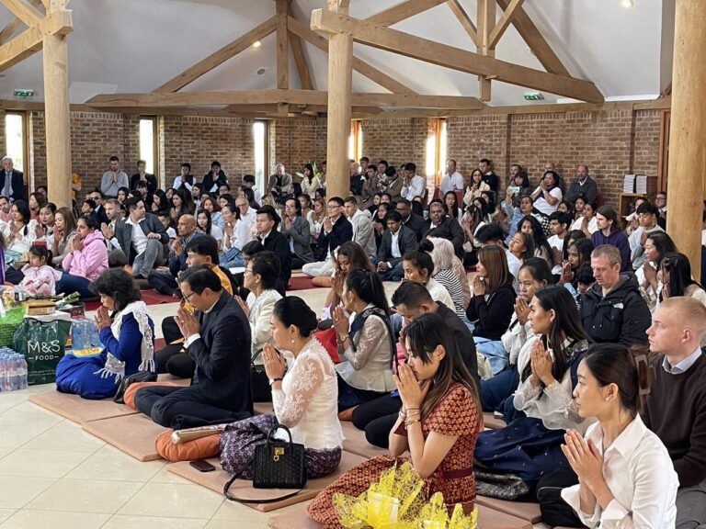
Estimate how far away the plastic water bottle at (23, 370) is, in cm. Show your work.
Opposite edges: (22, 354), (23, 389)
Actual size ≈ 23.8 cm
Apparent size = √((23 − 22)² + (389 − 354)²) = 35 px
Focal length ≈ 940 px
Distance from the camera = focal length × actual size / apparent size = 940 × 23.8 / 35 = 639.2 cm
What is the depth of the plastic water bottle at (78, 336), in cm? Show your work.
Opposite edges: (80, 318), (79, 349)
Actual size ≈ 23.7 cm
Apparent size = √((80 − 79)² + (349 − 318)²) = 31 px
Distance from the camera = focal length × actual size / apparent size = 940 × 23.7 / 31 = 718.6 cm
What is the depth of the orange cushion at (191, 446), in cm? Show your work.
Opposite edges: (154, 444), (219, 449)
Actual size ≈ 33.7 cm
Apparent size = √((219 − 154)² + (449 − 444)²) = 65 px
Distance from the camera = focal length × actual size / apparent size = 940 × 33.7 / 65 = 487.4 cm
